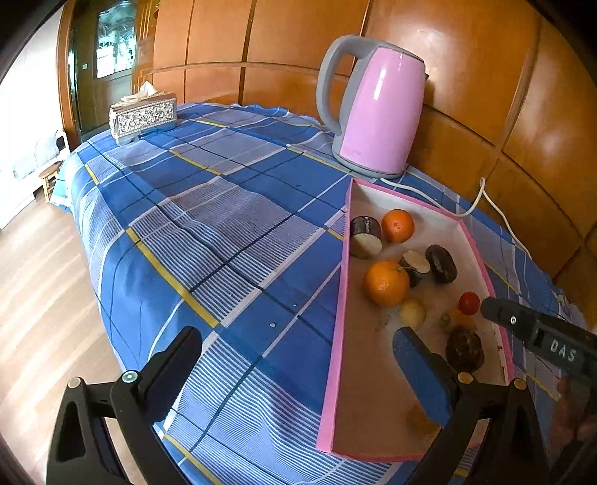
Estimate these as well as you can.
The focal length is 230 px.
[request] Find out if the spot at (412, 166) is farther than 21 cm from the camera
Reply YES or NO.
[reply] YES
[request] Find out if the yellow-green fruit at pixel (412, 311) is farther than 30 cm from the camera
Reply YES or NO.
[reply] NO
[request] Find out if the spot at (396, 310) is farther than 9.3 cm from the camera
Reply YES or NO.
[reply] YES
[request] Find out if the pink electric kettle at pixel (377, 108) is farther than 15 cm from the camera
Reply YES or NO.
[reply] YES
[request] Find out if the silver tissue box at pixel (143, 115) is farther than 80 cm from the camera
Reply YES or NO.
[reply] NO
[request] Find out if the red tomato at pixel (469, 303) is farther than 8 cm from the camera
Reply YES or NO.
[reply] YES
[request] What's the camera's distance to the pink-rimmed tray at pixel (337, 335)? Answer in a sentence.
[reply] I'd estimate 14.0 cm.
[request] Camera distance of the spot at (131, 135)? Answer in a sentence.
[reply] Its depth is about 36.4 cm.
